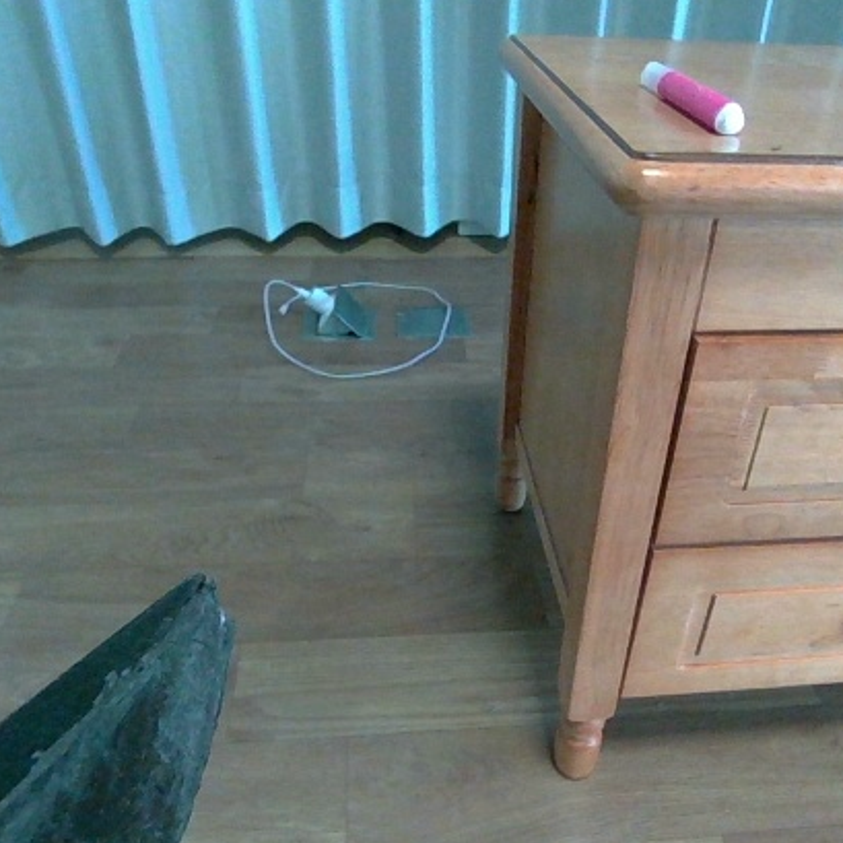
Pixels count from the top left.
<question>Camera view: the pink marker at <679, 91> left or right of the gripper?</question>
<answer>right</answer>
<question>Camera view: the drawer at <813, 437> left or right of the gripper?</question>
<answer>right</answer>
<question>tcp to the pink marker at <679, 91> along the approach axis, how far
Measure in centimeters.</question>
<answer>42.4 cm</answer>
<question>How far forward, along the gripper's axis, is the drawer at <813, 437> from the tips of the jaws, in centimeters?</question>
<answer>34.4 cm</answer>
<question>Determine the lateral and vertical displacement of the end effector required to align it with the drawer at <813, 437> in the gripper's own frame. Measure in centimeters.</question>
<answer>19.2 cm to the right; 17.0 cm down</answer>
